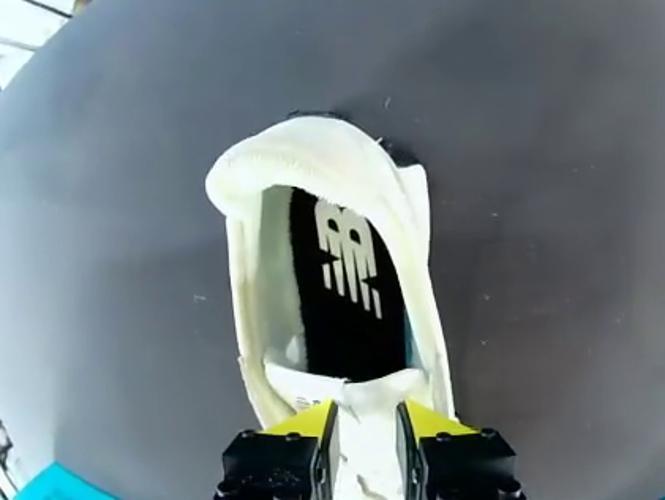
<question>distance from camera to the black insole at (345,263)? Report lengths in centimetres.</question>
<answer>16.3 cm</answer>
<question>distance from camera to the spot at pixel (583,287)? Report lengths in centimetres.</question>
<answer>17.4 cm</answer>
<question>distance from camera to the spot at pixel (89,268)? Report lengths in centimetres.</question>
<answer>25.4 cm</answer>
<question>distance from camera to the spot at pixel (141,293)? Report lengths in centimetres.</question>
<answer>24.1 cm</answer>
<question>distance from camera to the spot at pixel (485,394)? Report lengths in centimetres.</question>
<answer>19.4 cm</answer>
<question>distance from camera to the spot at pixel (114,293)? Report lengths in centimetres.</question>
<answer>24.9 cm</answer>
